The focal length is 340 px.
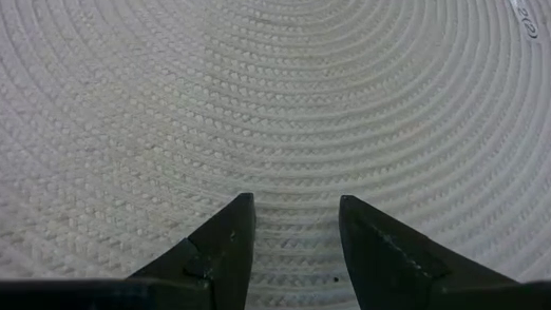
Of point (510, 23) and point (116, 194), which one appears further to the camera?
point (510, 23)

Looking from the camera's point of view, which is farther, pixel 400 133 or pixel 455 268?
pixel 400 133

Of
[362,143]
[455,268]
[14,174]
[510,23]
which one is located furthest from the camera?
[510,23]

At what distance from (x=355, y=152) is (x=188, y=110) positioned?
0.195ft

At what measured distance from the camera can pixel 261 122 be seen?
11.8cm

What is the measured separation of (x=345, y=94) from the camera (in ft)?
0.422

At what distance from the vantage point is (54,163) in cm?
10.1

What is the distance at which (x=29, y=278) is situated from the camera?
90 mm

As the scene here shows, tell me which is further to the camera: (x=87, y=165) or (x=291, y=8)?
(x=291, y=8)

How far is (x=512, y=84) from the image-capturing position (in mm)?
140

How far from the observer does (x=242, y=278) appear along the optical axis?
84mm

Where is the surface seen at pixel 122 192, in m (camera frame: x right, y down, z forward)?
(-0.047, 0.011, 0.103)

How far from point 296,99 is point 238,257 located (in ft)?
0.213

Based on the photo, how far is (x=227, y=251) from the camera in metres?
0.070

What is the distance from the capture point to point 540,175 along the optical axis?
0.413 ft

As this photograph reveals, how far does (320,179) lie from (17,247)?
91 mm

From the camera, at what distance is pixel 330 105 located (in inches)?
4.93

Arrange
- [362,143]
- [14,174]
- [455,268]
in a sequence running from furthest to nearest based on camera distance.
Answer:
[362,143], [14,174], [455,268]

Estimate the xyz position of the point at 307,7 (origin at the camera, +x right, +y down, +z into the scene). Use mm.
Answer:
(13, -60, 138)

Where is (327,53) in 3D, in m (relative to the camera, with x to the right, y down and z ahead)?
(0.020, -0.040, 0.134)

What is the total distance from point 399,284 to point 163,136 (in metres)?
0.081

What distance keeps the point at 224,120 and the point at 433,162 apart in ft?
0.250

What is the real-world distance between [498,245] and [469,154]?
0.107 ft
